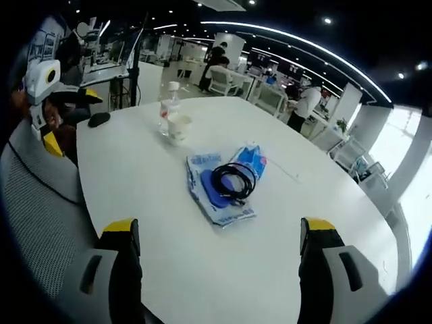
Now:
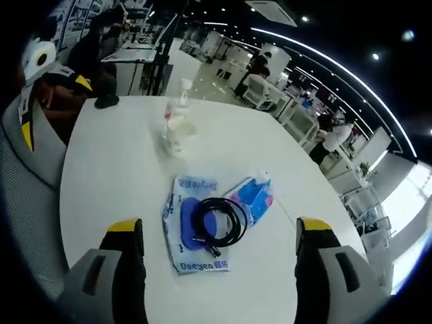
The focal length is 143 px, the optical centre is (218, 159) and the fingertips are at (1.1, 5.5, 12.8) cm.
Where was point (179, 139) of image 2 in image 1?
[180, 129]
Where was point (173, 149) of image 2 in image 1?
[177, 139]
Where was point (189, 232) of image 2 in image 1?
[215, 194]
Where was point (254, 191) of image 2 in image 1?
[250, 156]
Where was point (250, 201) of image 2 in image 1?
[250, 161]
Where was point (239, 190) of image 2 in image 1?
[238, 157]
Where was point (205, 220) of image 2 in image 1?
[223, 183]
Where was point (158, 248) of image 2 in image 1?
[196, 214]
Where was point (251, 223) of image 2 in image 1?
[257, 177]
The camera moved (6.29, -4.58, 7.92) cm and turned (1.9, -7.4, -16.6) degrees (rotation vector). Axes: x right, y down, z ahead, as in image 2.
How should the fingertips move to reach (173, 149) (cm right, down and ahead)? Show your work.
Same point in image 1: (177, 139)
Lens distortion: small
Without the rotation = (177, 139) rotated by (-1.9, 7.4, 16.6) degrees = (203, 136)
Shift in x = 203 − 173 = 30 px
Pixels from centre = 203 − 218 = -15 px
Depth = (focal length × move right − pixels from centre × move ahead) ÷ shift = (143 × 6.29 − (-15) × 7.92) ÷ 30 = (899.47 − (-118.8)) ÷ 30 = 1018.27 ÷ 30 = 33.9 cm
Right of the camera ≈ -11.0 cm
Down from the camera ≈ -2.4 cm
Offset = (right, down, depth) − fingertips = (-11.0, -2.4, 33.9) − (1.1, 5.5, 12.8) = (-12.1, -7.9, 21.1) cm
Between the fingers? no
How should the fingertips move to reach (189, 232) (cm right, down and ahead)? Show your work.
Same point in image 1: (215, 194)
Lens distortion: too large to triangulate
Depth by eye ≈ 23.9 cm
Right of the camera ≈ -5.5 cm
Down from the camera ≈ 13.8 cm
Offset = (right, down, depth) − fingertips = (-5.5, 13.8, 23.9) − (1.1, 5.5, 12.8) = (-6.6, 8.3, 11.1) cm
Between the fingers? no
